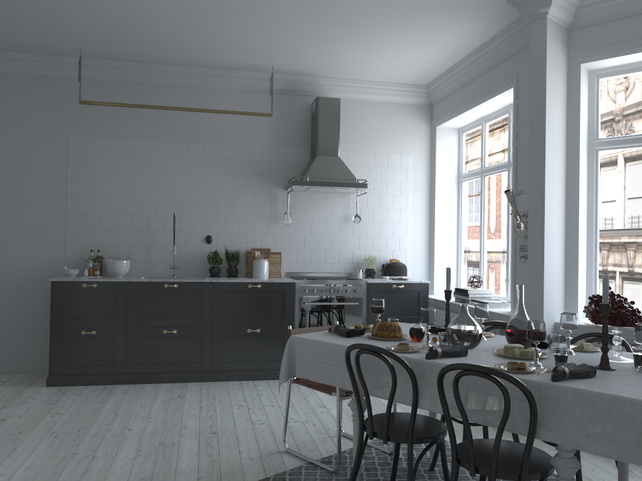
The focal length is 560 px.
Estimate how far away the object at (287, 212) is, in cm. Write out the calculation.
Edges: (287, 193), (288, 225)
Real size ≈ 36.1 cm
Apparent size = √((288 − 287)² + (225 − 193)²) = 32 px
Distance = focal length × real size ÷ apparent size = 560 × 36.1 ÷ 32 = 631.8 cm
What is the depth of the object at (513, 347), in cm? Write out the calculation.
Edges: (503, 348), (524, 348)
Real size ≈ 10.7 cm
Apparent size = 524 − 503 = 21 px
Distance = focal length × real size ÷ apparent size = 560 × 10.7 ÷ 21 = 285.3 cm
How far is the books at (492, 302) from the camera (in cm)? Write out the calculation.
Edges: (470, 300), (510, 302)
Real size ≈ 39.2 cm
Apparent size = √((510 − 470)² + (302 − 300)²) = 40 px
Distance = focal length × real size ÷ apparent size = 560 × 39.2 ÷ 40 = 548.8 cm
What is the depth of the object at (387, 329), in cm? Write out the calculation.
Edges: (372, 332), (402, 332)
Real size ≈ 18.3 cm
Apparent size = 402 − 372 = 30 px
Distance = focal length × real size ÷ apparent size = 560 × 18.3 ÷ 30 = 341.6 cm
